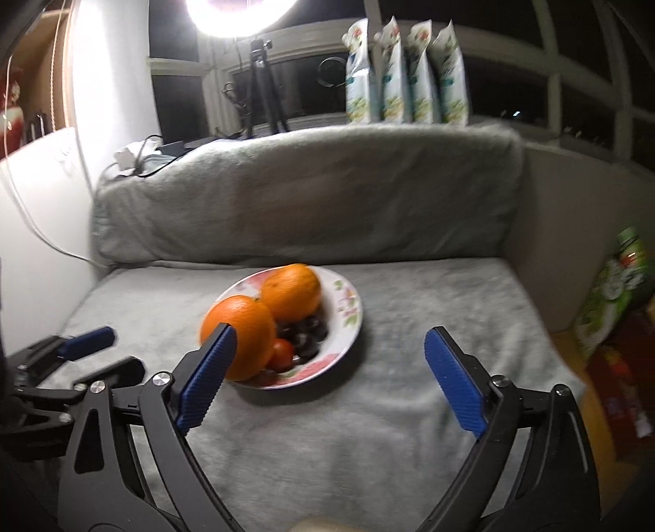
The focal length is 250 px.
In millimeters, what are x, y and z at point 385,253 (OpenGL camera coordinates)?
(84, 7, -367)

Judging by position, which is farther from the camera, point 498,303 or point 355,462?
point 498,303

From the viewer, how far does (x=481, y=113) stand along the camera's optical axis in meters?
0.83

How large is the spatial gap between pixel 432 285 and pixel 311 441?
0.770ft

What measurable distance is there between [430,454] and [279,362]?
159mm

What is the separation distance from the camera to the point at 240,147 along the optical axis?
31.6cm

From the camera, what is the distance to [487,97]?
2.548 feet

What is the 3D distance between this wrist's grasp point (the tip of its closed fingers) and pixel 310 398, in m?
0.12

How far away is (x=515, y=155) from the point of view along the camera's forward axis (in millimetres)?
251

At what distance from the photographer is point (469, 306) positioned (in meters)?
0.27

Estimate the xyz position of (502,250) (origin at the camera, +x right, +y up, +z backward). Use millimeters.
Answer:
(273, 13, -330)

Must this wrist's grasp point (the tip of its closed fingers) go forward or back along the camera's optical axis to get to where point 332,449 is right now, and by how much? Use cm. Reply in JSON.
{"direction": "forward", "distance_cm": 2.8}

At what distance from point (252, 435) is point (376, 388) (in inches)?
4.68

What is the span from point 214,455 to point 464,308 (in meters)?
0.30

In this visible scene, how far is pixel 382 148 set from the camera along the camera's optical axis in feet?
0.95

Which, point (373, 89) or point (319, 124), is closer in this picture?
point (373, 89)

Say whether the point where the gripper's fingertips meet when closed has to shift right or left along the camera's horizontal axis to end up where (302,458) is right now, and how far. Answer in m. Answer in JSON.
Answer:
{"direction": "left", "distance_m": 0.022}

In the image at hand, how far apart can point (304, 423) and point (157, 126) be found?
0.86 m

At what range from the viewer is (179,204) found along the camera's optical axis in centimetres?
35.4

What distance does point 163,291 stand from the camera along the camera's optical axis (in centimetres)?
37.0

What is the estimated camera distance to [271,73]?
0.35 metres

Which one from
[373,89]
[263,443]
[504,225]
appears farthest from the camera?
[373,89]

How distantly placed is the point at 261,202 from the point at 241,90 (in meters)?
0.96

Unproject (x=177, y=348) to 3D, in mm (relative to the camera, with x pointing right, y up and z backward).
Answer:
(-193, -115, -265)

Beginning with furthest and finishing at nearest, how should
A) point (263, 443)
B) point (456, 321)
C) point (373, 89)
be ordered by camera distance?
point (373, 89)
point (456, 321)
point (263, 443)

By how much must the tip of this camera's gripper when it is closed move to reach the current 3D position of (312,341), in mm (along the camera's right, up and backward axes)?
(-17, -45, -110)

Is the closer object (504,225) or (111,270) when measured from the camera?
(504,225)
